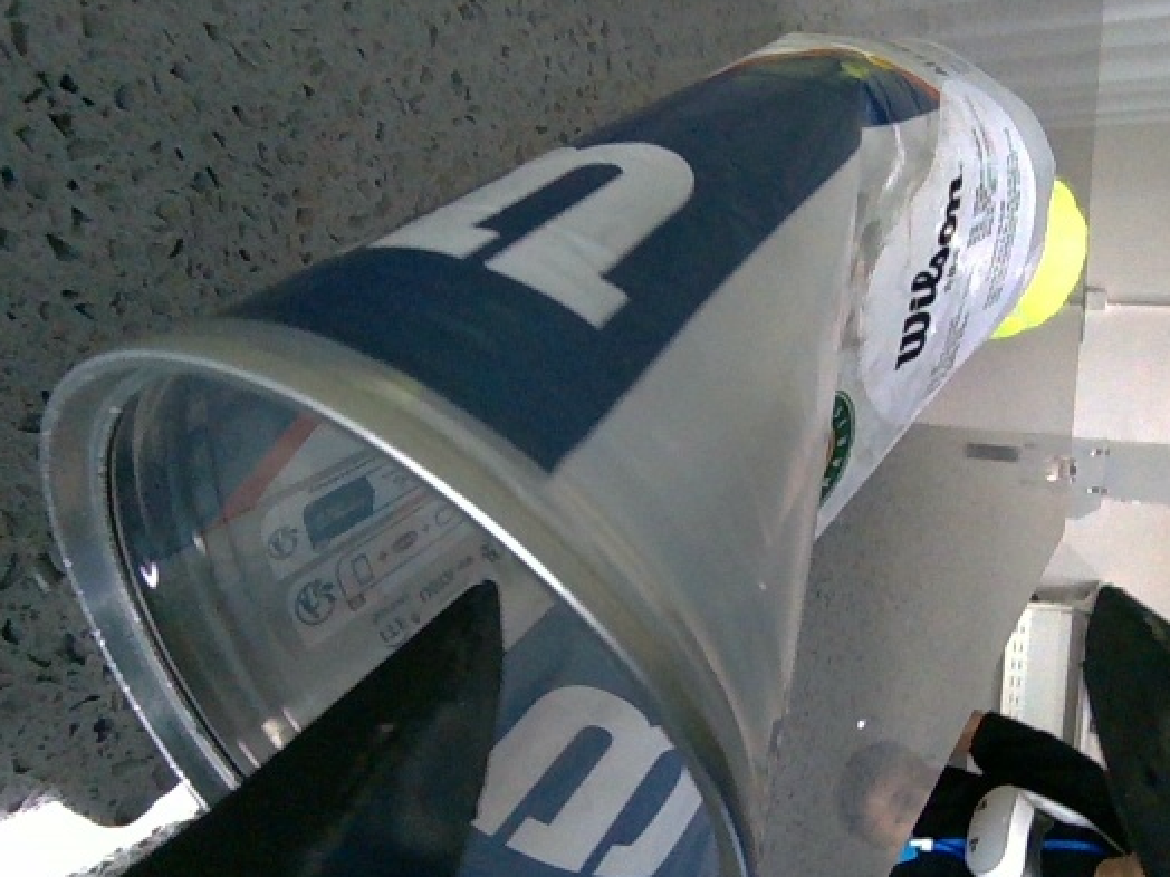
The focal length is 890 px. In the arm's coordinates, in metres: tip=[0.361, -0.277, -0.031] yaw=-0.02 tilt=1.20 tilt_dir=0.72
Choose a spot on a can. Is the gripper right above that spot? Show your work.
Can: pixel (659, 333)
Where the gripper would land: (422, 605)
Offset right in the picture ~ -0.034 m (as if seen from straight overhead; perspective puts the point's pixel right of the landing spot)
Offset up in the picture ~ 0.025 m
Picture right, in the arm's axes = (cos(yaw), sin(yaw)) = (cos(-0.02), sin(-0.02)) = (1.000, -0.020)
Picture up, in the arm's axes = (-sin(yaw), cos(yaw)) = (0.020, 1.000)
Move = offset right * picture right + offset up * picture up = -0.034 * (1.000, -0.020) + 0.025 * (0.020, 1.000) = (-0.034, 0.026) m
New position = tip + move = (0.361, -0.277) + (-0.034, 0.026) = (0.327, -0.251) m
Length of the move = sqrt((-0.034)**2 + 0.026**2) = 0.043 m
Lined up (within 0.02 m)? 0.043 >= 0.02, so no
